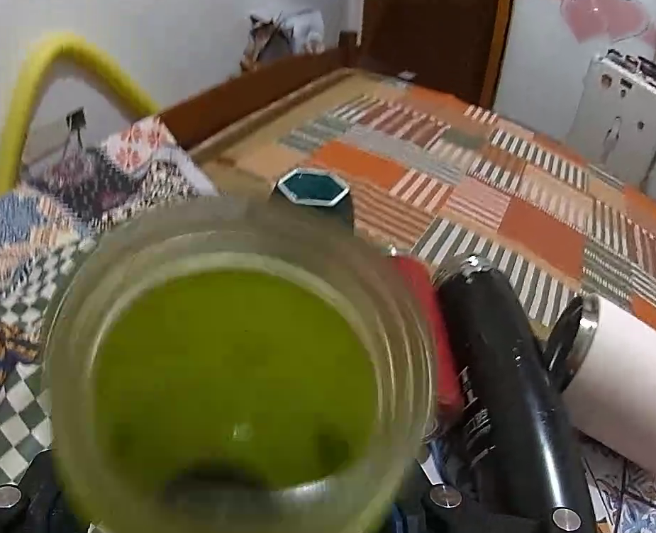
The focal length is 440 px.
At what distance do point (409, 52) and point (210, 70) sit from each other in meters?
1.434

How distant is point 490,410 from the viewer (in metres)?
0.212

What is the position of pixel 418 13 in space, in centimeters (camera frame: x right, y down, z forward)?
(63.5, -152.1, 231.8)

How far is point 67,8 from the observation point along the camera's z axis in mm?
937

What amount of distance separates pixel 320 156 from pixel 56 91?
83.4 centimetres

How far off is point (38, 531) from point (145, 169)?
64.4 cm

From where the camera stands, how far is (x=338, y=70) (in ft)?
4.252

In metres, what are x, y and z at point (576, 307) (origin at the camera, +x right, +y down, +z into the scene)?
(0.170, 0.023, 0.260)

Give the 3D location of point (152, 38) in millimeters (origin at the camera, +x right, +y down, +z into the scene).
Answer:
(-558, -811, 1290)

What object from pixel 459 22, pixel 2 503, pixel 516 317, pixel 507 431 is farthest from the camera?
pixel 459 22

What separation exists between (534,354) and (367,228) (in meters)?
0.487

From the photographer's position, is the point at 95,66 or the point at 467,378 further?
the point at 95,66

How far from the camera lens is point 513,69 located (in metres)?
1.774

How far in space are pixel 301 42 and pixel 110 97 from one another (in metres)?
0.865

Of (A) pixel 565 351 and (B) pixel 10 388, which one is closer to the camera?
(B) pixel 10 388

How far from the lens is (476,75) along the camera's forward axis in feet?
7.733

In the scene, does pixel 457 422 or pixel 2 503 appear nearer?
pixel 2 503

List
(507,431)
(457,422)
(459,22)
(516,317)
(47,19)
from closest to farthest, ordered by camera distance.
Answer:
(507,431), (457,422), (516,317), (47,19), (459,22)

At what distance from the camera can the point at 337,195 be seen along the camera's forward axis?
0.897 ft

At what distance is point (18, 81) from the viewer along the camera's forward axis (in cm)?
90.3

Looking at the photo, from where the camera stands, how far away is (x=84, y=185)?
1.822 ft

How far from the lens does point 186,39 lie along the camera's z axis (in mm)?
1438

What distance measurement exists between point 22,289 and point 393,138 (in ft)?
2.712
